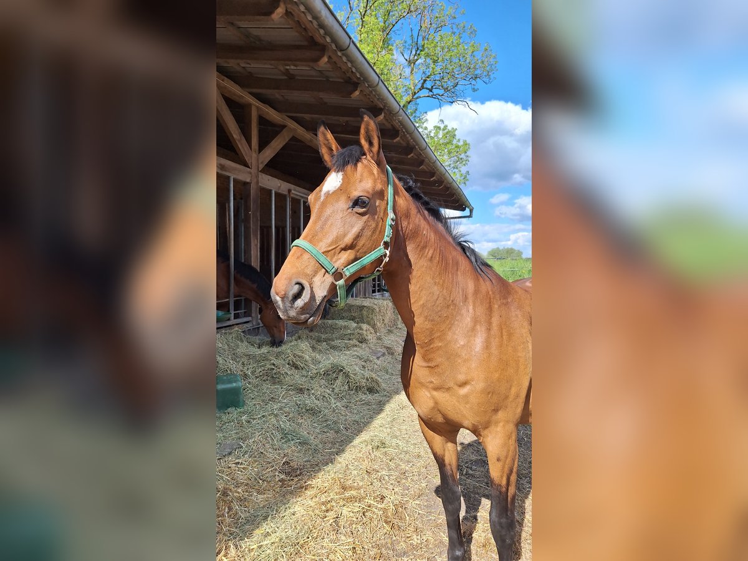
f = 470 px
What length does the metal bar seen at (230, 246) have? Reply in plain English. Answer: Judging from the image, the metal bar seen at (230, 246) is about 1.48 m long.
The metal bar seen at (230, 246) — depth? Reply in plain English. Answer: The image puts the metal bar seen at (230, 246) at a depth of 4.95 m.
